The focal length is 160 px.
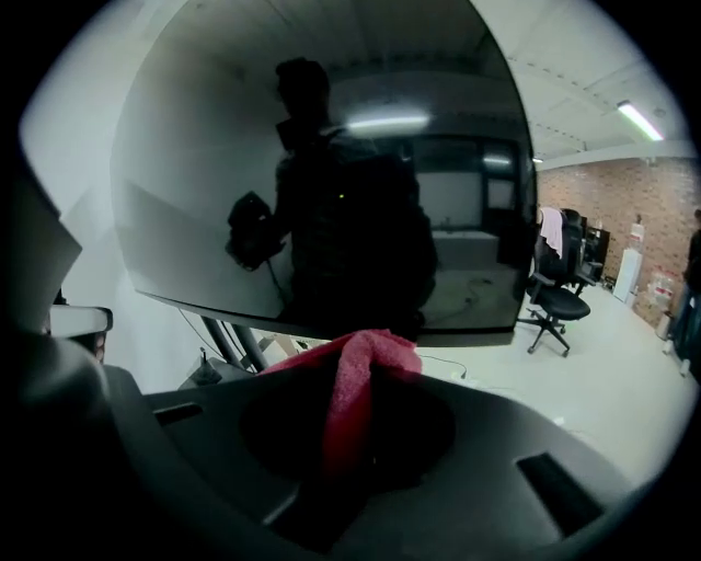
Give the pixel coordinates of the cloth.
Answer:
[357,378]

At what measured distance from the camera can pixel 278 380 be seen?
74 mm

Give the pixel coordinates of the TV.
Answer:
(330, 164)
